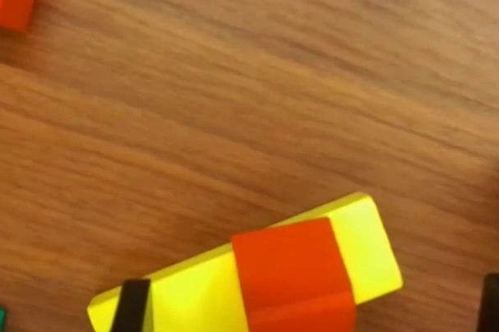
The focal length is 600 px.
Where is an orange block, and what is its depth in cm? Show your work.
Position in the image: (299, 302)
Edges: (243, 299), (348, 278)
Span in pixels = √((348 − 243)² + (299 − 278)²) = 107 px
Physical span ≈ 2.9 cm
Depth = focal length × physical span / span in pixels = 600 × 2.9 / 107 = 16.3 cm
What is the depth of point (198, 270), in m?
0.183
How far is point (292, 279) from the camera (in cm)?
16.4
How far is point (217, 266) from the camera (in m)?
0.183
